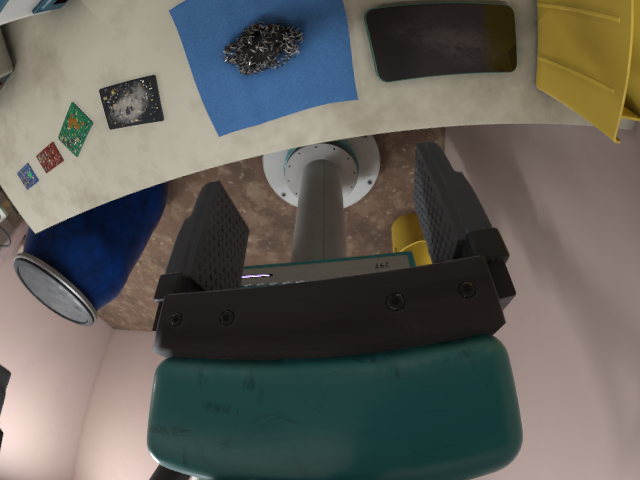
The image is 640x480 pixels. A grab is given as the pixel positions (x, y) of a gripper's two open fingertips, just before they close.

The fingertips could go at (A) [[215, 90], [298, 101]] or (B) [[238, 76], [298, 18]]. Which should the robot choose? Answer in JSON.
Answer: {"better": "B", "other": "misses"}

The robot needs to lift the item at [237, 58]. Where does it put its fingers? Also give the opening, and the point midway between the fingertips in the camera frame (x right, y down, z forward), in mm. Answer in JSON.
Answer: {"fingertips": [[238, 19], [292, 73]], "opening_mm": 71, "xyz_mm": [-47, -169, 198]}

